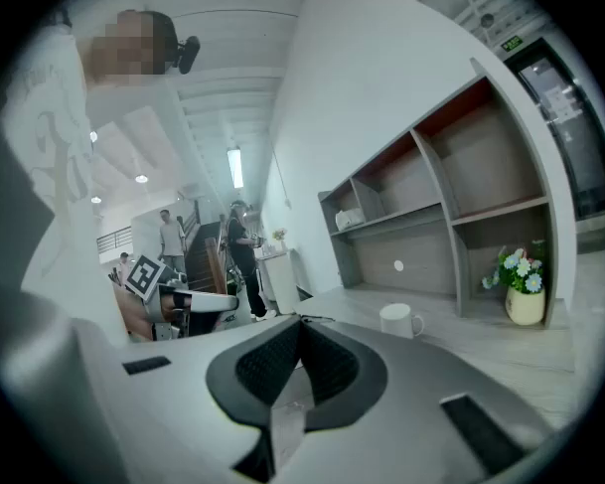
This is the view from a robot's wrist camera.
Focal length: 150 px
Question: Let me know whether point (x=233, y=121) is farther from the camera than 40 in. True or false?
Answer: True.

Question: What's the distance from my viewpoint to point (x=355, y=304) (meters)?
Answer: About 0.638 m.

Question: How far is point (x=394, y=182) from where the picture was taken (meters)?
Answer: About 0.540 m.

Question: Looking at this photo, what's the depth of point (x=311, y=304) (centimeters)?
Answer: About 78.3 cm.

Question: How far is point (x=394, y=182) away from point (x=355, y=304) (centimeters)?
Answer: About 56.1 cm.

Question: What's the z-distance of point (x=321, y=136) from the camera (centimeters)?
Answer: About 91.2 cm.

